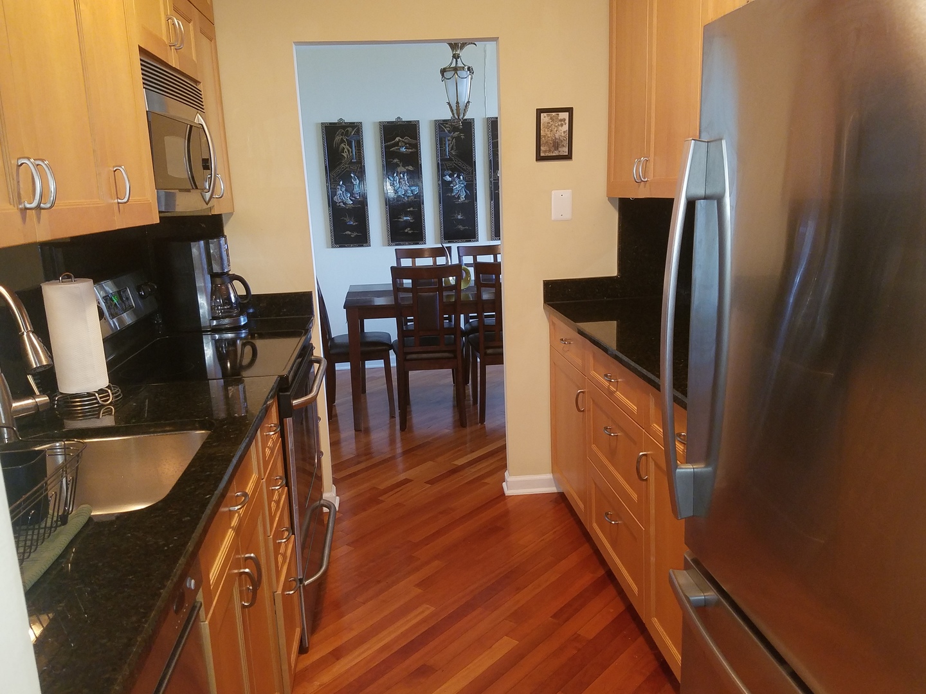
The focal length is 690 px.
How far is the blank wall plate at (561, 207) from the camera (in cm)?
300.6
